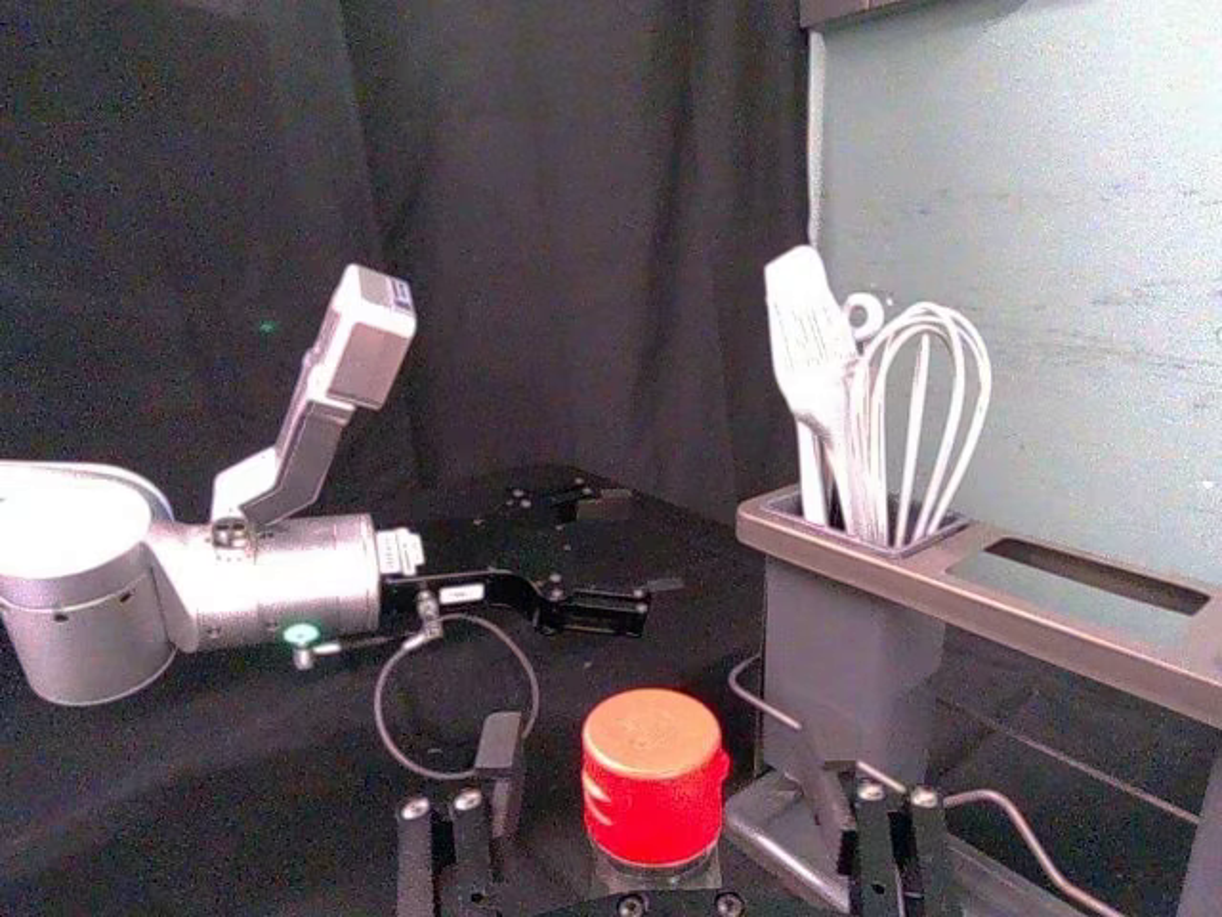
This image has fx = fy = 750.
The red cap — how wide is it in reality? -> Around 0.030 meters across.
